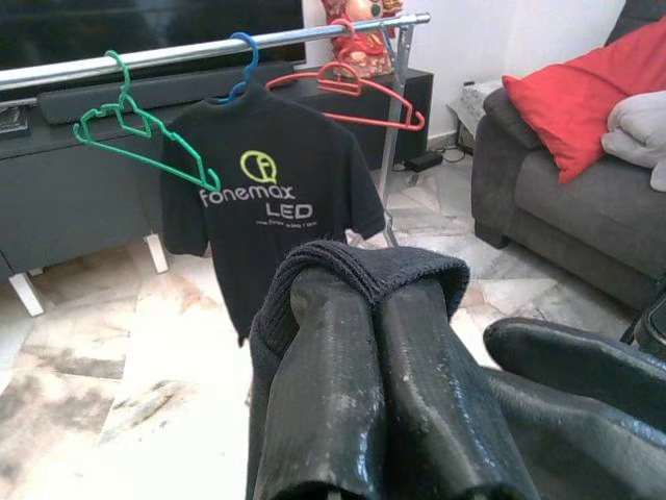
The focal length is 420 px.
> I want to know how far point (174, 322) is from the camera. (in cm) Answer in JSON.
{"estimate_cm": 124.9}
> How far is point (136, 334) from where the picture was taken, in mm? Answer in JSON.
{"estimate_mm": 1216}
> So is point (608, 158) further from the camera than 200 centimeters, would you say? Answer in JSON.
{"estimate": false}
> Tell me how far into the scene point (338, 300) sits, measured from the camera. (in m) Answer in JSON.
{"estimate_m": 0.076}
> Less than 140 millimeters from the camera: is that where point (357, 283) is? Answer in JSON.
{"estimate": true}
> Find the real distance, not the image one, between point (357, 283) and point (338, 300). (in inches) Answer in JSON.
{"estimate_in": 0.3}
